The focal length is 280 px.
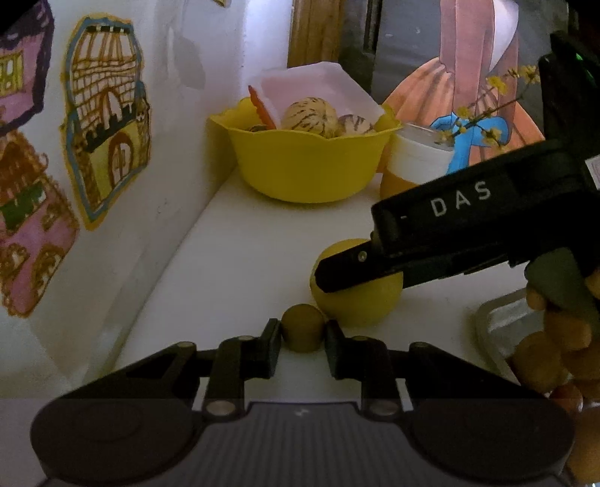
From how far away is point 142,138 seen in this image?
5.28 inches

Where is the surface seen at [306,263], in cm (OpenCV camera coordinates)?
(0.4, 0.3, 22.4)

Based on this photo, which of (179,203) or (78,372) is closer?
(78,372)

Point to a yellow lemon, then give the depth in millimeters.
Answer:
[356,304], 152 millimeters

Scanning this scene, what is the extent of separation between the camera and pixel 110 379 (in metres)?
0.06

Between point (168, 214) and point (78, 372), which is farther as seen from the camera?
point (168, 214)

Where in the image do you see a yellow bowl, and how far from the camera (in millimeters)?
(308, 165), 240 millimeters

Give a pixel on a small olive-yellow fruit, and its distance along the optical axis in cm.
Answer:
(303, 327), 14.7 cm

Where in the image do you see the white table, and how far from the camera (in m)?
(240,255), 0.225 m

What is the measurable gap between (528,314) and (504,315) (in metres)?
0.04

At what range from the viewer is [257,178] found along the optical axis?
273 mm

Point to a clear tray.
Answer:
[494,318]

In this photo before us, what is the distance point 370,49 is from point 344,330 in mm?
589

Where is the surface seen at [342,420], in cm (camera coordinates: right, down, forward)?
(0.9, 3.5, 5.2)

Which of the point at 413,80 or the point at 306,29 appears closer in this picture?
the point at 306,29

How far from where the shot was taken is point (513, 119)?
1.644 ft

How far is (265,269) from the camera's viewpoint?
0.21 m

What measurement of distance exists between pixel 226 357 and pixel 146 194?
0.12 m

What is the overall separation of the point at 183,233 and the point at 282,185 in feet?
0.35

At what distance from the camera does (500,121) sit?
513mm

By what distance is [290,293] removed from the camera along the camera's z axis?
19.7cm

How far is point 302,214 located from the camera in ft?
0.95
